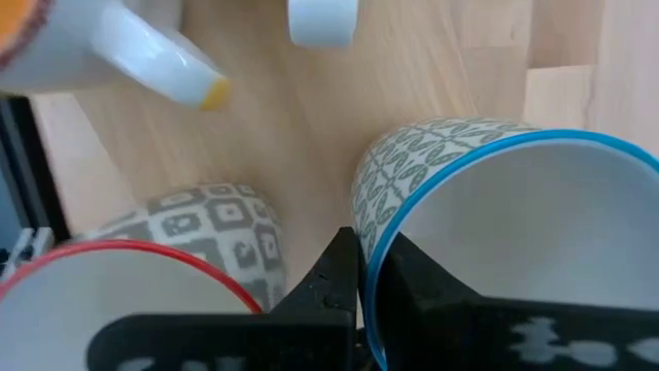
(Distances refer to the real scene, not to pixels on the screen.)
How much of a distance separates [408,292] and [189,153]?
0.19m

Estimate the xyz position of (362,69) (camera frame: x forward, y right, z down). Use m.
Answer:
(0.209, 0.021, -0.073)

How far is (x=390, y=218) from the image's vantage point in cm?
8.0

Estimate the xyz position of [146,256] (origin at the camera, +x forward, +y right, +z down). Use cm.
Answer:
(9.0, -5.0, 1.9)

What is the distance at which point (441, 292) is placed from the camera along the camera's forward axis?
0.06 meters

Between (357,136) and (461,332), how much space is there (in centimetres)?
18.6

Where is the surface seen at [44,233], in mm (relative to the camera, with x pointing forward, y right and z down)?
(222, -191, 32)

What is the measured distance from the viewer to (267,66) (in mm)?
207

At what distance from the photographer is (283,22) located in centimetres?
20.0

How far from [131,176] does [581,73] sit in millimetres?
304

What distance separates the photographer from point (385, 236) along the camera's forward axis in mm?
79

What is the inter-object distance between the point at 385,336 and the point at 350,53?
0.17 metres

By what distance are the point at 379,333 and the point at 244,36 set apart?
0.18 meters

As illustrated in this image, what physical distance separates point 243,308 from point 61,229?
209 mm

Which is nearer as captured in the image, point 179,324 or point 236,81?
point 179,324

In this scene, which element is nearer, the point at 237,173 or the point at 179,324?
the point at 179,324

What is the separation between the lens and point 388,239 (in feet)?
0.26

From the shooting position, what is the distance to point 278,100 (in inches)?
8.34

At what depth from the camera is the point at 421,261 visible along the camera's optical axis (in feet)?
0.24

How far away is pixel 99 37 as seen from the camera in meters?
0.09

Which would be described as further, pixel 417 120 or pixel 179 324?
pixel 417 120
